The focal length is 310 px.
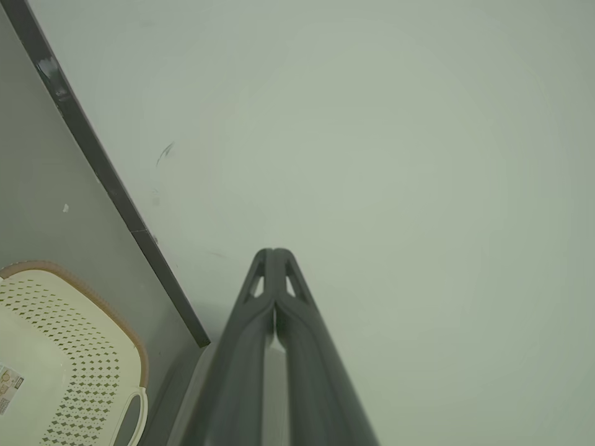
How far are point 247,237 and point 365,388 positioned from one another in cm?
60.3

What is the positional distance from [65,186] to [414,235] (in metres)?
0.662

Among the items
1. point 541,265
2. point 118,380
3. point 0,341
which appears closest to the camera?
point 0,341

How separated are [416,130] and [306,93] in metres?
0.187

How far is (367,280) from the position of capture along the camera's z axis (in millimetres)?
680

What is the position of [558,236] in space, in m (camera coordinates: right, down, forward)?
(0.478, 0.025, 0.564)

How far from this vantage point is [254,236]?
0.645 metres

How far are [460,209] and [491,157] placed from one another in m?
0.105

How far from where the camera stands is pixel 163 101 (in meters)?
0.505

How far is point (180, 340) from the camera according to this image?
0.792 metres

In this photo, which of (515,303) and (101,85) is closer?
(101,85)

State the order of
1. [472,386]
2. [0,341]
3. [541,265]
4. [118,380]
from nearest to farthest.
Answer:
[0,341]
[118,380]
[541,265]
[472,386]

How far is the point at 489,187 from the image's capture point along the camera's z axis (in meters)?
0.531

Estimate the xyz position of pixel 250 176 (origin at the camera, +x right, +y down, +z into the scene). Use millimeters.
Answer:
(-89, -87, 570)

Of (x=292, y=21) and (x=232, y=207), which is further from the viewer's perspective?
(x=232, y=207)

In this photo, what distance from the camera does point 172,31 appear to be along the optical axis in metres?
0.444

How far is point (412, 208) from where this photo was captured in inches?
22.53

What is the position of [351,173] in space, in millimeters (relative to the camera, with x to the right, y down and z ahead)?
(98, -88, 548)

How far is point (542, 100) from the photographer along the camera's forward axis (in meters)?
0.445

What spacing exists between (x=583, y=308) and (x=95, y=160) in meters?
1.057

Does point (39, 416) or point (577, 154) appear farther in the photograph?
point (577, 154)

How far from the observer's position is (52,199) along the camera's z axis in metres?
0.489

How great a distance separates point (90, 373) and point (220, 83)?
515 mm
